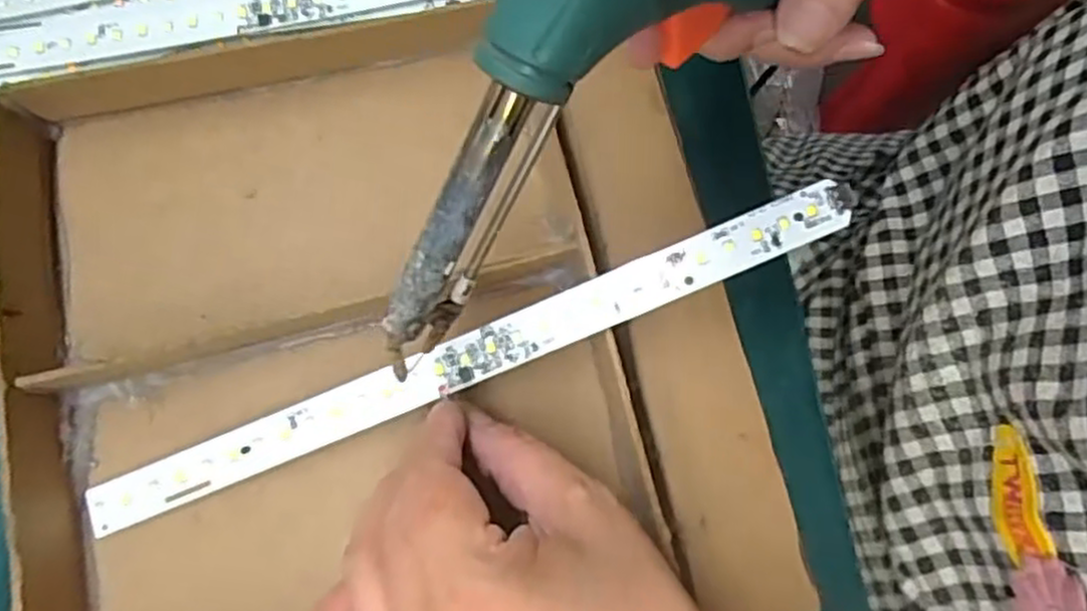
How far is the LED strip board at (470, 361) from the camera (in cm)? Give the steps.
Opposite edges: (86, 519), (853, 198)
Actual size ≈ 29.1 cm
Size in the image = √((853 − 86)² + (519 − 198)²) = 831 px
Focal length ≈ 760 px
Distance from the camera = focal length × actual size ÷ size in the image = 760 × 29.1 ÷ 831 = 26.6 cm
